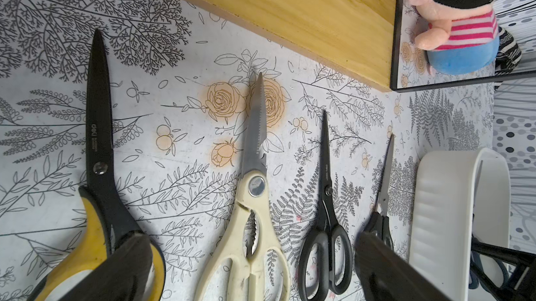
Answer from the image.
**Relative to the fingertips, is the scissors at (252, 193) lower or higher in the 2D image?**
Higher

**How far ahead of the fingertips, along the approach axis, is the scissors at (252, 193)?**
0.067 metres

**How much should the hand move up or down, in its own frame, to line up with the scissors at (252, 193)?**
Down 0.038 metres

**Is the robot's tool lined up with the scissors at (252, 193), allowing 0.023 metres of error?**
No

